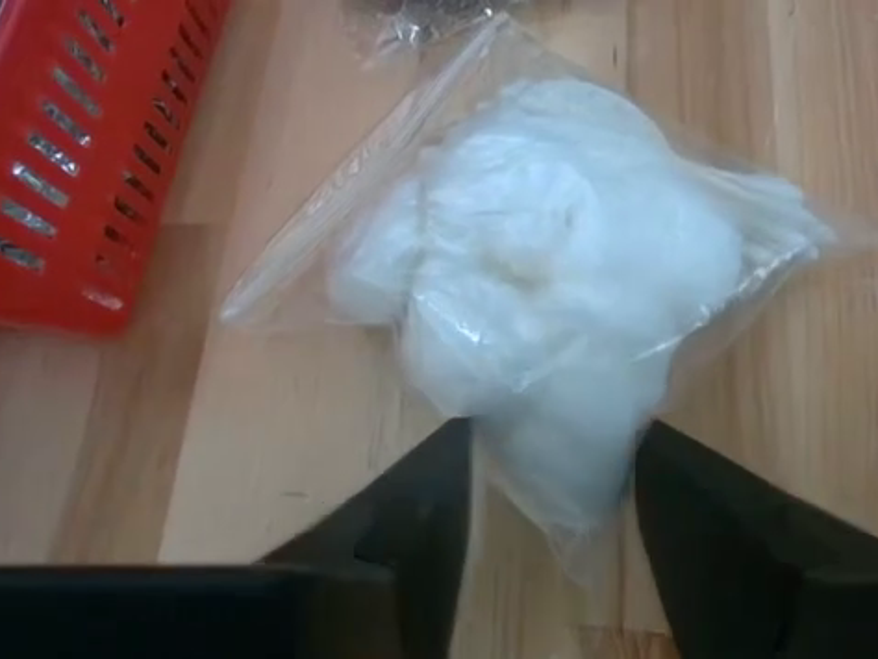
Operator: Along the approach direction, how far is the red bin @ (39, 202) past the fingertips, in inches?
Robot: It's 0.8 in.
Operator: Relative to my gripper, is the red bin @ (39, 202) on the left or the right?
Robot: Hmm, left.
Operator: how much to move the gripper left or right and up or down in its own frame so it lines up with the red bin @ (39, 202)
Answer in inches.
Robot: Go 3.9 in left and 1.6 in up.
